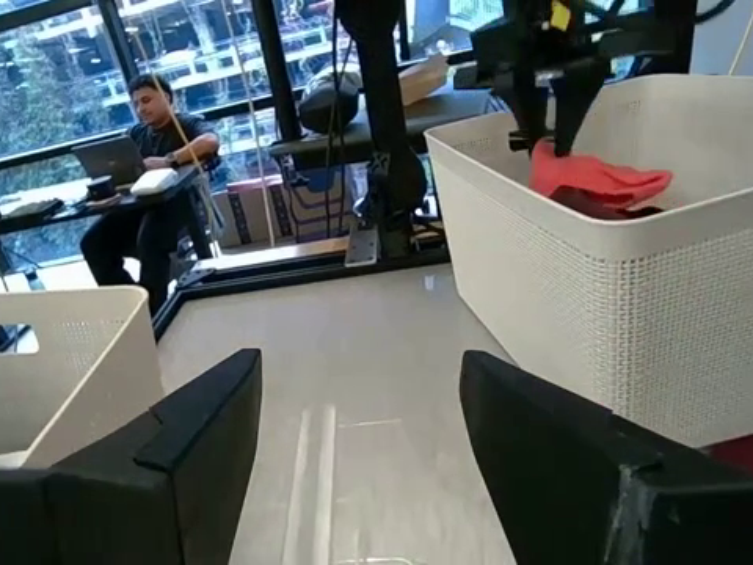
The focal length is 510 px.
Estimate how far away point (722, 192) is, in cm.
49.6
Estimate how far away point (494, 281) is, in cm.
47.5
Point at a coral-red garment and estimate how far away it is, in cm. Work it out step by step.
Pixel: (618, 185)
Edge pixels: (533, 165), (653, 195)
Span in the image = sqrt((653 - 533)**2 + (195 - 165)**2) = 124 px
Physical span ~ 10.2 cm
Depth = focal length * physical span / span in the image = 510 * 10.2 / 124 = 42.0 cm
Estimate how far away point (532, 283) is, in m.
0.386
